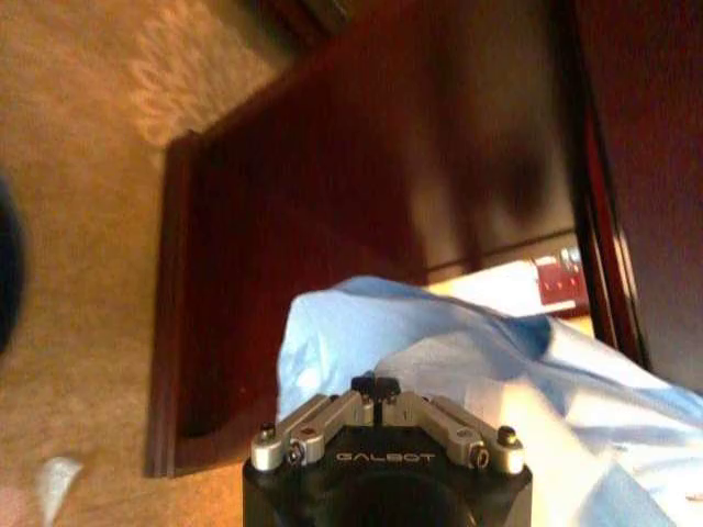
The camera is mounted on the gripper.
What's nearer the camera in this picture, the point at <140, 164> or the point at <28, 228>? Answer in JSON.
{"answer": "point at <28, 228>"}
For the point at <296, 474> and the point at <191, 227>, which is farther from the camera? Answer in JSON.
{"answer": "point at <191, 227>"}
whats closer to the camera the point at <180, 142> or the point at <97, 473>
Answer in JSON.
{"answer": "point at <97, 473>"}
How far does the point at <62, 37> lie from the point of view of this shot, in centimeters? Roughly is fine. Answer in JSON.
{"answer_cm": 56}
